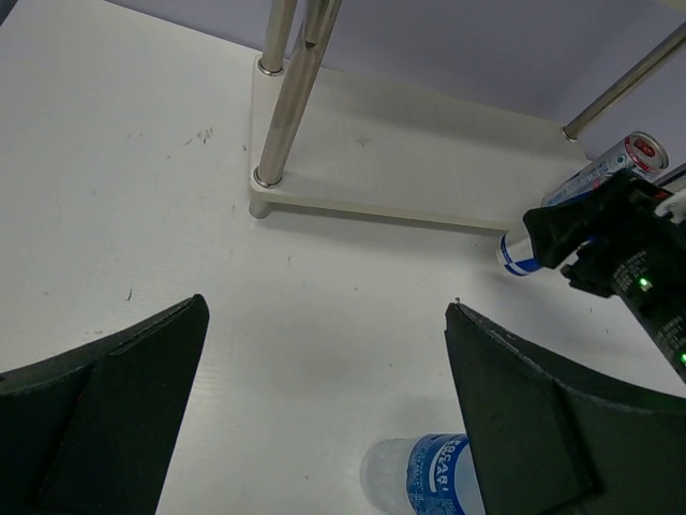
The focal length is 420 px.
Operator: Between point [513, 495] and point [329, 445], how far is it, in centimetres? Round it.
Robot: 35 centimeters
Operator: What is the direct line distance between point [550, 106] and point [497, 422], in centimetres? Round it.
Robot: It comes to 66 centimeters.
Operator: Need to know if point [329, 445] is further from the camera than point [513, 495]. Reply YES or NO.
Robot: YES
